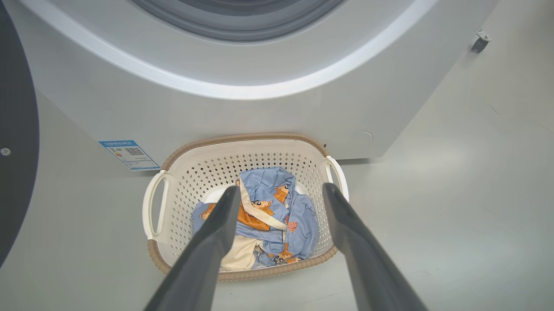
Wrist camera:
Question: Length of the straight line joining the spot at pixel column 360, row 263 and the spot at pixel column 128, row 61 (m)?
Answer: ~0.334m.

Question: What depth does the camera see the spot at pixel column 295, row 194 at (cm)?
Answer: ~43.6cm.

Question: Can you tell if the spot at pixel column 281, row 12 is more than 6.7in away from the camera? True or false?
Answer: True.

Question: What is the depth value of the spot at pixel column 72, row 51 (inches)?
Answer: ~9.3in.

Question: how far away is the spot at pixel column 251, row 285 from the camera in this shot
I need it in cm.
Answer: ~38.5cm.

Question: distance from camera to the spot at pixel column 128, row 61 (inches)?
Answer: ~10.4in.

